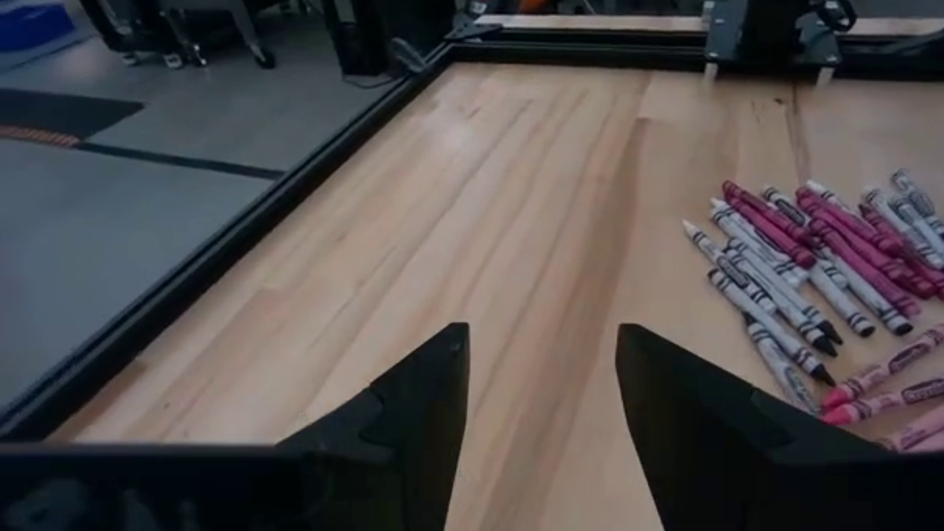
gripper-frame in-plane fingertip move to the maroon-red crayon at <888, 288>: right by 0.210 meters, down by 0.057 meters
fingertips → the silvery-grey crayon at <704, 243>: 0.257 meters
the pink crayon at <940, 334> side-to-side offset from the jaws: right by 0.220 meters
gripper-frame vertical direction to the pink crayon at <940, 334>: down
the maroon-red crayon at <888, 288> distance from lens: 0.285 meters
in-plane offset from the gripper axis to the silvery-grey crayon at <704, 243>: right by 0.123 meters, down by 0.047 meters
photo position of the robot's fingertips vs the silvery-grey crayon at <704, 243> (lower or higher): lower
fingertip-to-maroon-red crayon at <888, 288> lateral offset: right by 0.210 meters
